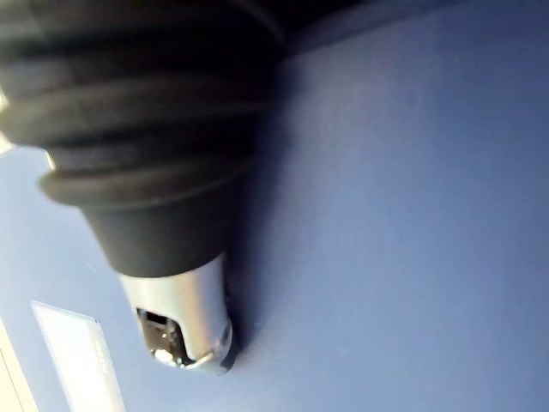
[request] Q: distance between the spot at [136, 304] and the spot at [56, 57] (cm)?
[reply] roughly 7.5 cm
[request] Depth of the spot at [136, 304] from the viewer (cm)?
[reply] The camera is 9.1 cm from the spot at [136, 304].
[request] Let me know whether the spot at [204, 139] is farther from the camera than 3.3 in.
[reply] no
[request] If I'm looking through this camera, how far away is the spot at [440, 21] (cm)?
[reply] The depth is 5.5 cm.
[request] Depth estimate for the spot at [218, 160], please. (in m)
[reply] About 0.064 m.
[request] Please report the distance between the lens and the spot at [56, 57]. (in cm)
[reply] It's about 4.9 cm away.
